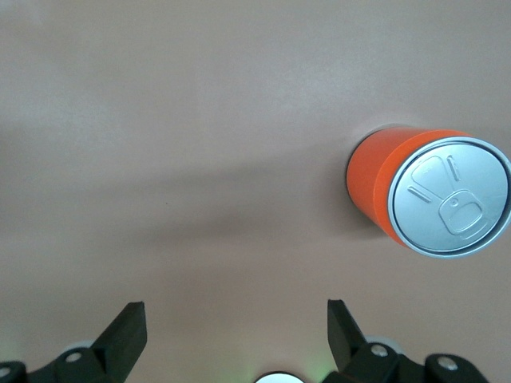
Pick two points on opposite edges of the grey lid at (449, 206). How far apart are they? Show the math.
Actual size ≈ 16.1 cm
Opposite edges: (449, 137), (449, 257)
Apparent size = 257 - 137 = 120 px
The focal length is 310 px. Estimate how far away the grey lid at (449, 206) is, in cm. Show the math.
Depth = focal length * actual size / apparent size = 310 * 16.1 / 120 = 41.6 cm
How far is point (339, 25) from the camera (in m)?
0.544
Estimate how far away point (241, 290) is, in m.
0.676
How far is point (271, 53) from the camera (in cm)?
56.1
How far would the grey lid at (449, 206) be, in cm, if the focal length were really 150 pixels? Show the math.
Depth = focal length * actual size / apparent size = 150 * 16.1 / 120 = 20.1 cm
